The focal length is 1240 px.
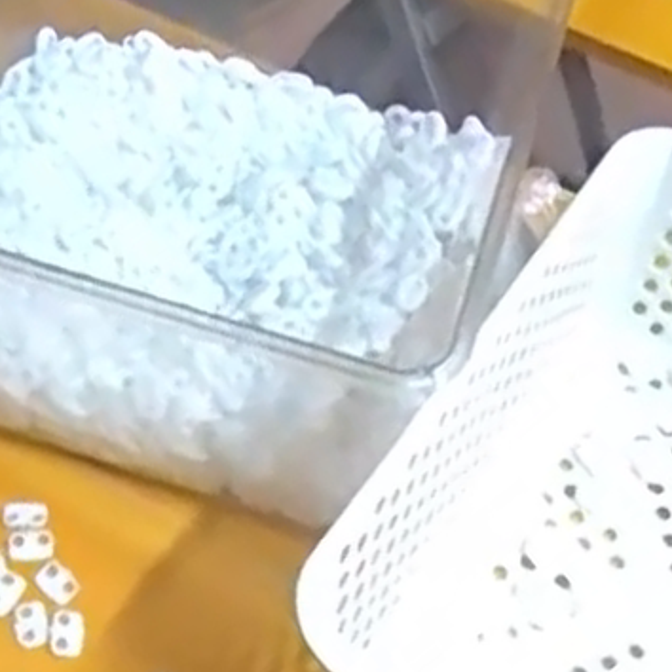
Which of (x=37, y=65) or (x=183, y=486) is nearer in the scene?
(x=183, y=486)

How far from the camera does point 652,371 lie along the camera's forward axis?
0.610m

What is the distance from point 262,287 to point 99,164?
134 mm

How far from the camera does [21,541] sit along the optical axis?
51.2 centimetres

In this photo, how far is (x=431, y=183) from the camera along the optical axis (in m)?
0.633

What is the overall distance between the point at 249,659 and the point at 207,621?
2.3cm

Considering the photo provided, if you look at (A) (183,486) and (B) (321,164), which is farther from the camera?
(B) (321,164)

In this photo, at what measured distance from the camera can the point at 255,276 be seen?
1.884 ft

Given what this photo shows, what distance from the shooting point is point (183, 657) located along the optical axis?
487mm

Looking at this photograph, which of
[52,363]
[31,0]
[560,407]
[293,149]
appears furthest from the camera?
[31,0]

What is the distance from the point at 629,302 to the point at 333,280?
155mm

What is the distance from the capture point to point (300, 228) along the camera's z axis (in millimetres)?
597

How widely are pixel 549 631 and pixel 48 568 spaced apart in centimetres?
20.5

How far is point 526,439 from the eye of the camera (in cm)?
57.5

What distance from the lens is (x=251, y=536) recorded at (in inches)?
21.02

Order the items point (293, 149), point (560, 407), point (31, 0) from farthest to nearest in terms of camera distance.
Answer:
point (31, 0), point (293, 149), point (560, 407)

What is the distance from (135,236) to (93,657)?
21.4 centimetres

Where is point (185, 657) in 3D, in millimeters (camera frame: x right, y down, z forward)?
(-59, 126, 488)

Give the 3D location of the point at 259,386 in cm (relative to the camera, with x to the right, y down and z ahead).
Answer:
(-3.2, 2.1, 52.2)

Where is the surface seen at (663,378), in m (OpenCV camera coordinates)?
(0.156, 0.020, 0.608)

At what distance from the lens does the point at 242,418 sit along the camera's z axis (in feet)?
1.694

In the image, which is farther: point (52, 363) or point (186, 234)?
point (186, 234)

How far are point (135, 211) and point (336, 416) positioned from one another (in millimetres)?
175
